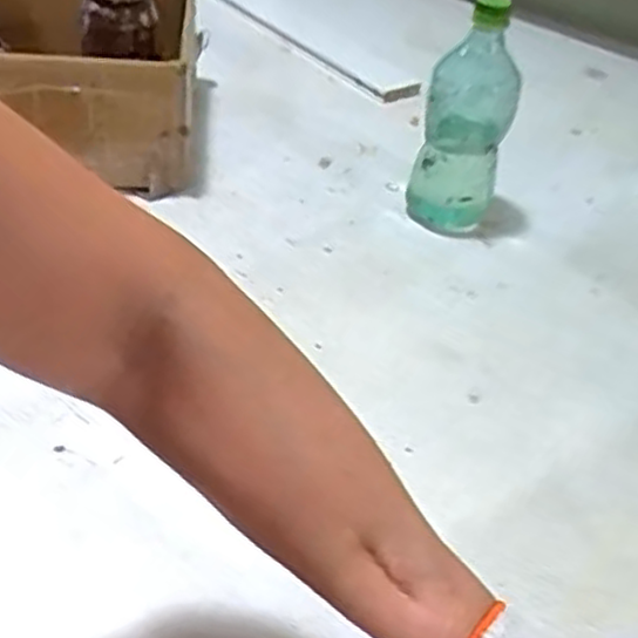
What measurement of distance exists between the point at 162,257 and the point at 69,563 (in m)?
0.264

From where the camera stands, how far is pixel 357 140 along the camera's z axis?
938 mm

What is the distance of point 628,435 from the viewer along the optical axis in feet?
1.953

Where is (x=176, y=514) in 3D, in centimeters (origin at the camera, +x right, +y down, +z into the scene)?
(-8.6, 11.8, 49.5)

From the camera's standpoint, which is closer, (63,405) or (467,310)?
(63,405)

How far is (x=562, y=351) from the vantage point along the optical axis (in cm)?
67.3

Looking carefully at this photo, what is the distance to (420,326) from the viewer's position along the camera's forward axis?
0.675 metres

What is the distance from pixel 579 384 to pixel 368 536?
368 millimetres

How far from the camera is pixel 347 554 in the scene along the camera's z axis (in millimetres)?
321

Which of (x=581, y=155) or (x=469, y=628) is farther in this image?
(x=581, y=155)

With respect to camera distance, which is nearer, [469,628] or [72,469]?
[469,628]

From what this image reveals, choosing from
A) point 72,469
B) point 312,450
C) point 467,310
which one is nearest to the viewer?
point 312,450

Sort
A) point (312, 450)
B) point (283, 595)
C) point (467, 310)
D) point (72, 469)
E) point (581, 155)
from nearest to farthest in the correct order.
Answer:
point (312, 450), point (283, 595), point (72, 469), point (467, 310), point (581, 155)

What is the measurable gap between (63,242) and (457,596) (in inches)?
8.00

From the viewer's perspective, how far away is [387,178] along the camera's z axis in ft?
2.715

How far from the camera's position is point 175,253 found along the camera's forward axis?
12.00 inches

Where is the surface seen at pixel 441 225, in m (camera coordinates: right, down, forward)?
(0.117, -0.089, 0.792)

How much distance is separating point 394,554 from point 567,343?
40.4 centimetres

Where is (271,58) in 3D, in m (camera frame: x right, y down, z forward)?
(-0.063, -0.343, 1.091)

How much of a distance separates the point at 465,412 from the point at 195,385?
34.6 cm

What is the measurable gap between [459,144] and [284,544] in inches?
19.39

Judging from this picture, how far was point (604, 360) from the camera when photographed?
671 mm

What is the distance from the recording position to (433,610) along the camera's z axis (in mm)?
319
